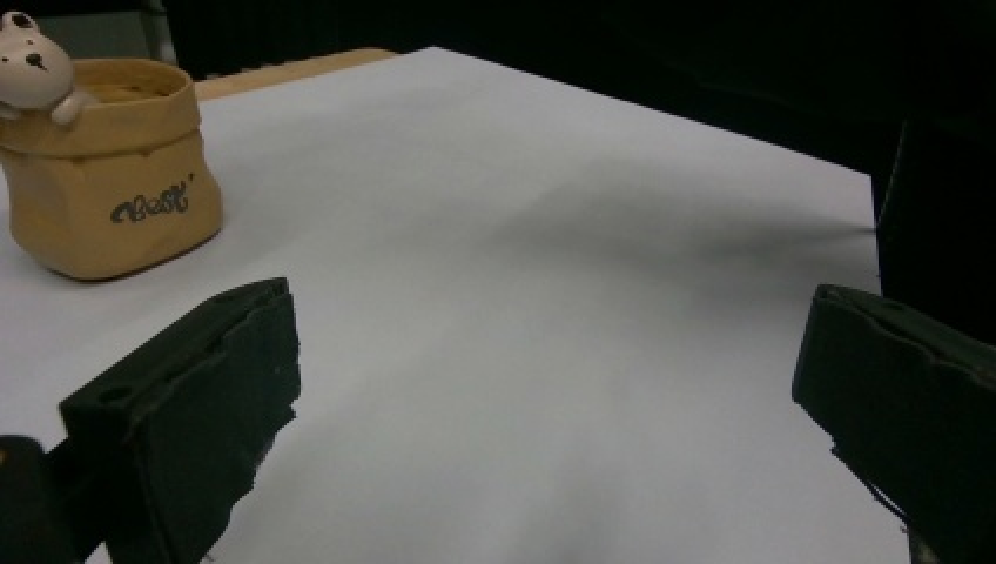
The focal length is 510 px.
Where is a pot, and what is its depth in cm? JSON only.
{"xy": [111, 177], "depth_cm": 20.8}
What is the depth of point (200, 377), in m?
0.063
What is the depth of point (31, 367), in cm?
18.8
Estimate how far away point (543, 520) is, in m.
0.167
